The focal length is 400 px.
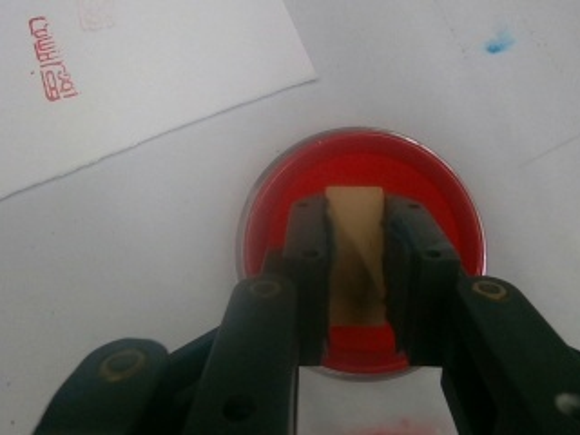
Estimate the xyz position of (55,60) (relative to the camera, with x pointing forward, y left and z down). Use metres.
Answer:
(0.144, 0.082, -0.055)

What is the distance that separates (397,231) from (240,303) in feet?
0.122

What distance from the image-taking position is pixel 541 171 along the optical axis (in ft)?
0.462

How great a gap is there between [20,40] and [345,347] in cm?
15.3

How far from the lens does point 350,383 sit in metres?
0.129

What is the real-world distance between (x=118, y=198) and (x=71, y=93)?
0.041 meters

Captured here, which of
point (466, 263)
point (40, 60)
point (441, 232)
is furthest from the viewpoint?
point (40, 60)

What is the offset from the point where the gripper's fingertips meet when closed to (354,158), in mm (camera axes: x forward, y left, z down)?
(17, -3, -26)

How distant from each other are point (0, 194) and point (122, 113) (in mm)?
47

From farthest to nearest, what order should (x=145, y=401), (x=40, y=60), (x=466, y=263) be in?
(x=40, y=60), (x=466, y=263), (x=145, y=401)

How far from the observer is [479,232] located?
12.1 cm

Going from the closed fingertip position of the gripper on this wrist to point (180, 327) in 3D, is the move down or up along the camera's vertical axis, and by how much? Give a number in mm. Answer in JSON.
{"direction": "down", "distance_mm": 29}

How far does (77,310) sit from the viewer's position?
13.2 cm

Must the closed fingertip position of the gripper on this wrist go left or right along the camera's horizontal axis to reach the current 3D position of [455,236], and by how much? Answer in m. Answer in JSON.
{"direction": "right", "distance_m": 0.036}

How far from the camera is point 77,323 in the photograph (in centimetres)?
13.2

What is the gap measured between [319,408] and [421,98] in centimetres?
11.5

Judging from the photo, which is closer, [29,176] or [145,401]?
[145,401]

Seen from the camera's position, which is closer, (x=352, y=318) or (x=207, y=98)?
(x=352, y=318)

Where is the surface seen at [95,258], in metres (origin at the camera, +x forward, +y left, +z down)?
(0.135, 0.064, 0.013)

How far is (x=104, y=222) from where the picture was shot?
136 millimetres

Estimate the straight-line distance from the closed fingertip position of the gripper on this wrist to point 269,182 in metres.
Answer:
0.032

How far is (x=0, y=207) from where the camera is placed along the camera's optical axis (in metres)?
0.137

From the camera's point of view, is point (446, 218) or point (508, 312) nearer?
point (508, 312)

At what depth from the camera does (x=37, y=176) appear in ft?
0.454

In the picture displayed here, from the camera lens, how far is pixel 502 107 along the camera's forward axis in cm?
14.4

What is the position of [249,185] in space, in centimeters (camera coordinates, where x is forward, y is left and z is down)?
(13.9, 1.4, -1.1)

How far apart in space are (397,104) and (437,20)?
0.129 ft
